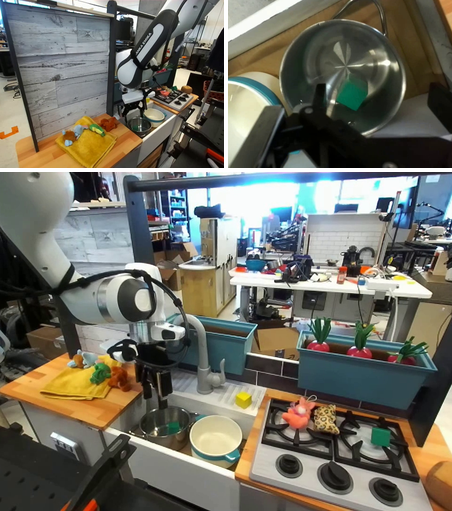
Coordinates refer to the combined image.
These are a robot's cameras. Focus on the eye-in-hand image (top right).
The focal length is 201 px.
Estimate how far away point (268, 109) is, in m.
0.113
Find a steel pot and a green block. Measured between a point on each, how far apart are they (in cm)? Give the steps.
Steel pot: pixel (318, 50), depth ~ 24.5 cm
Green block: pixel (352, 92), depth ~ 23.5 cm
Gap across the image ~ 6.5 cm
Depth gap = 24.5 - 23.5 = 1.0 cm
Total distance = sqrt(gap across the image**2 + depth gap**2) = sqrt(6.5**2 + 1.0**2) = 6.6 cm
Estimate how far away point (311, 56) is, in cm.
24.6
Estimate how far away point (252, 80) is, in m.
0.230
